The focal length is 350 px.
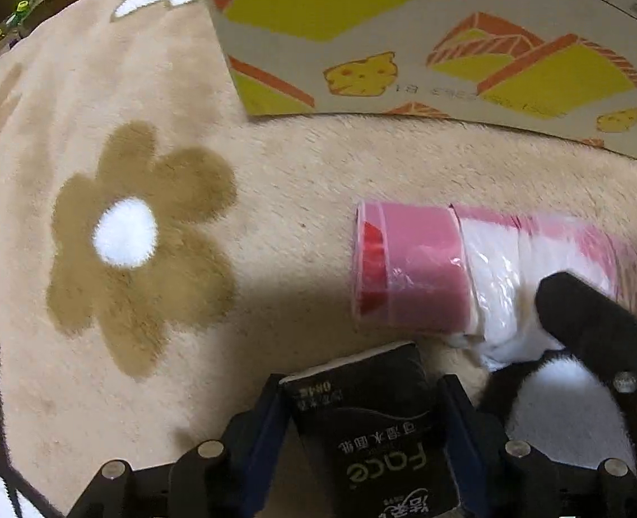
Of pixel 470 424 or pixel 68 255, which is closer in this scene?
pixel 470 424

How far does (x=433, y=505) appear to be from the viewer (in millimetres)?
89

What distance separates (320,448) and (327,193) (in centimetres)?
9.4

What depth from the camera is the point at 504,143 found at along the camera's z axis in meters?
0.141

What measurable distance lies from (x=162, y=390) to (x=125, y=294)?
1.69 inches

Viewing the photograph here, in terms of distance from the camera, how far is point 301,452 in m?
0.113

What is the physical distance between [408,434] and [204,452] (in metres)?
0.062

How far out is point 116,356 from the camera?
125 mm

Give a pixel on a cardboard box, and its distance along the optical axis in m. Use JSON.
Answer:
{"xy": [424, 28], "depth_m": 0.091}

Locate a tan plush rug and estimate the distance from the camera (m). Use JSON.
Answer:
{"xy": [268, 163], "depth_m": 0.142}

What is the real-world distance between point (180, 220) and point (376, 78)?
0.315 ft

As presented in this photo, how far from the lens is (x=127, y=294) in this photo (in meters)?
0.131

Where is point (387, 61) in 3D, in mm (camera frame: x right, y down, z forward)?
(23, -72, 109)

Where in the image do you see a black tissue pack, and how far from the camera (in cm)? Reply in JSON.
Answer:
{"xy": [380, 443], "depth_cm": 9.5}

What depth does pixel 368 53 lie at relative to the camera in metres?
0.106

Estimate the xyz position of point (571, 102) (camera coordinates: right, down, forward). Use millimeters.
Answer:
(106, -73, 110)

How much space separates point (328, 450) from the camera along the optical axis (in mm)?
96

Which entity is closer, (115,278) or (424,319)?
(424,319)

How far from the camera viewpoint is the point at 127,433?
11.7 cm

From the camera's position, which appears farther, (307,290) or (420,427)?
(307,290)
